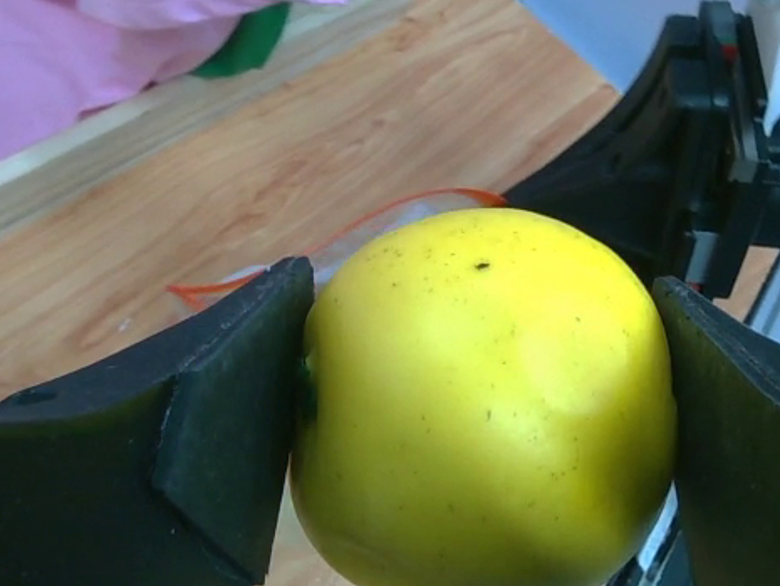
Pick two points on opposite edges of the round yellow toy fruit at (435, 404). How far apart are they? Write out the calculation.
True span ~ 6.5 cm
Edges: (307, 404), (673, 404)
Span in pixels = 673 - 307 = 366 px
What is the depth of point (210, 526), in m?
0.089
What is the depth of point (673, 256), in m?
0.237
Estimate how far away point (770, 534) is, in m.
0.083
